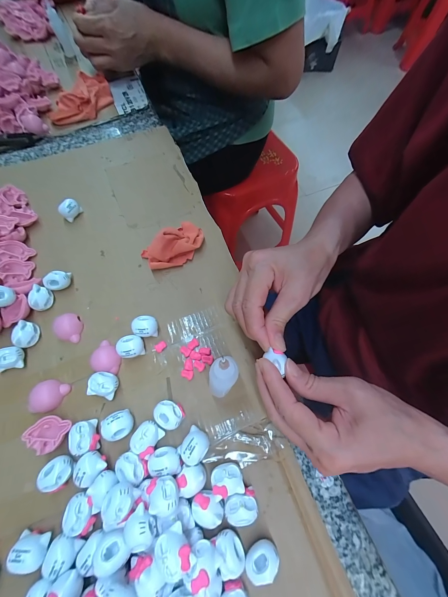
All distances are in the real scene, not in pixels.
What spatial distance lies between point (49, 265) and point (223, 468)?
11.57 inches

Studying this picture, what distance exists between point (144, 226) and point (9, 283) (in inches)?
6.36

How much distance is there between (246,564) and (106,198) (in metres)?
0.407

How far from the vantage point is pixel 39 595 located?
0.171m

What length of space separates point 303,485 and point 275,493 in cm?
2.7

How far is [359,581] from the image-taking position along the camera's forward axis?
189 mm

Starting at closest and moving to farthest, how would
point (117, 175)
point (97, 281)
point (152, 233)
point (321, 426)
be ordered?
point (321, 426)
point (97, 281)
point (152, 233)
point (117, 175)

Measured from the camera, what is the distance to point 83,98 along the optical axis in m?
0.396

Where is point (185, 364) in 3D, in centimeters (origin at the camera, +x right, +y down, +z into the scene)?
(-3.8, 6.5, 24.5)

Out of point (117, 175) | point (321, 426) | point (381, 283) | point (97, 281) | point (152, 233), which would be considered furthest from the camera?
point (117, 175)

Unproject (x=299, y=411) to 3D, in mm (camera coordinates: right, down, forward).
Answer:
(53, 79, 172)

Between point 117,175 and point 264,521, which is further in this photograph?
point 117,175

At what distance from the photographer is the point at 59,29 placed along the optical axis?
44.5 cm

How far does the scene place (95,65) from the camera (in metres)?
0.411

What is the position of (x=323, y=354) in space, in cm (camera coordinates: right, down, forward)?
(16.4, 9.3, 40.3)

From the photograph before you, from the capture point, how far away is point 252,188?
691 millimetres

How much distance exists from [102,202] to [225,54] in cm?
33.1

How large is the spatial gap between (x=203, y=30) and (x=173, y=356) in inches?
19.68

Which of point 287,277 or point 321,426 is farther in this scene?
point 287,277

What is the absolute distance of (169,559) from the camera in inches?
6.18

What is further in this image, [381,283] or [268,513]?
[381,283]

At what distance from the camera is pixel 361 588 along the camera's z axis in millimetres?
188

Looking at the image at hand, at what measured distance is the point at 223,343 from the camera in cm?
26.1
